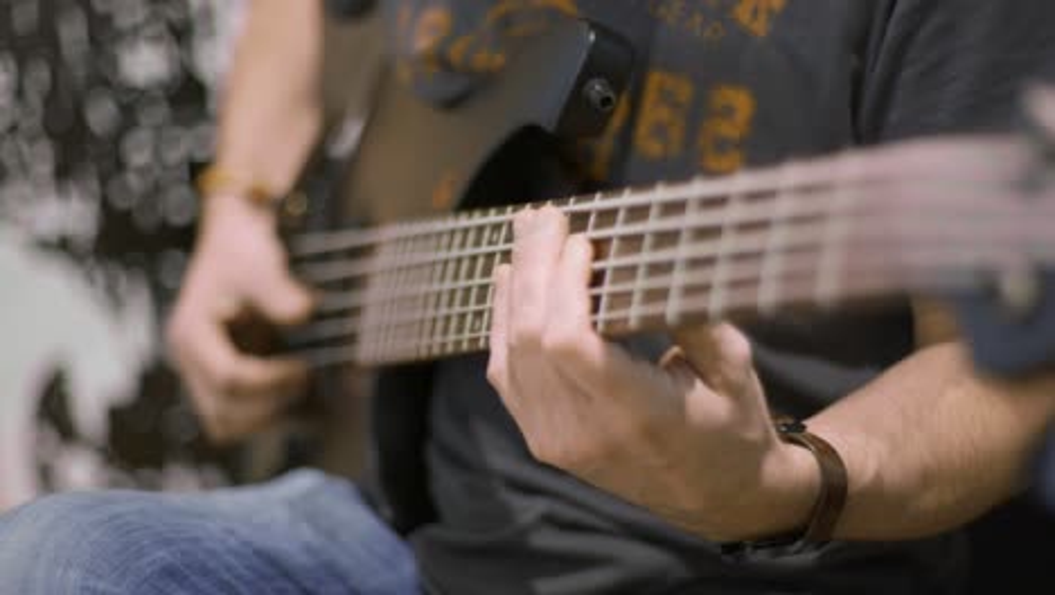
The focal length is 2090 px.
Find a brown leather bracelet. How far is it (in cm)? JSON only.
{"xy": [828, 481], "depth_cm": 97.9}
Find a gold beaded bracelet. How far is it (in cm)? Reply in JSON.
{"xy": [233, 185], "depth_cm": 152.7}
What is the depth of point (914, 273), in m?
0.822
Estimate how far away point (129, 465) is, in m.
1.856
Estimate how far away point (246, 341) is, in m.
1.505
